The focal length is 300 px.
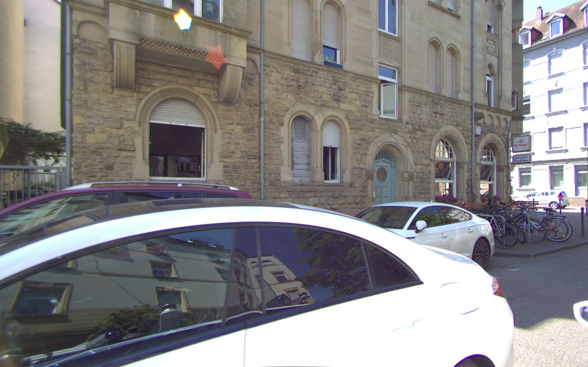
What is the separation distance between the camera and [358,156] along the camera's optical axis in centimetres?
1069

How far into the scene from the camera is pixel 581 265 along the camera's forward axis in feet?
20.5

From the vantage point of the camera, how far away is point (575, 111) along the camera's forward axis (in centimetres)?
2800

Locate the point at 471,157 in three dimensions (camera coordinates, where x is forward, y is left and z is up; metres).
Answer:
(14.21, -8.25, 1.31)

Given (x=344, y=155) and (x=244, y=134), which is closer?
(x=244, y=134)

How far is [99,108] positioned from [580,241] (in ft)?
45.1

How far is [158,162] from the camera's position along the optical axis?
463 inches

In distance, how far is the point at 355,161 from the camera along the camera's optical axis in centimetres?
1063

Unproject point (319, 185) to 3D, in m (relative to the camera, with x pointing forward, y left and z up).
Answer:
(9.83, -0.76, 0.01)

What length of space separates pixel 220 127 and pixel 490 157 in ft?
47.3

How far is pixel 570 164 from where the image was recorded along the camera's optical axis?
28347mm

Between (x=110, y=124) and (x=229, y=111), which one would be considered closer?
(x=110, y=124)

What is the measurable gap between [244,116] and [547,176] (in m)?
34.2

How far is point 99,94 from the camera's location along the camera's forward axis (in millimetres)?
6819

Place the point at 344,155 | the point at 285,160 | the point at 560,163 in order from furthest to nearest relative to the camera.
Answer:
the point at 560,163, the point at 344,155, the point at 285,160

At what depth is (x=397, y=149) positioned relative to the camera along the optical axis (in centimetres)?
1188

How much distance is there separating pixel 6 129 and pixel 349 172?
12.1m

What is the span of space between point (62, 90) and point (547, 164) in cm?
3816

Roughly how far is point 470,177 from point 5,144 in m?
18.4

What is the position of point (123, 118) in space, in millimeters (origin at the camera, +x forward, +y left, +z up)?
(7034, 4034, 1512)

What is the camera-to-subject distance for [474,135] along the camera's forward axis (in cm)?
1439

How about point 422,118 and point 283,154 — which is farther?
point 422,118

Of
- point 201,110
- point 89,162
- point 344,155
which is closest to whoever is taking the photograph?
point 89,162
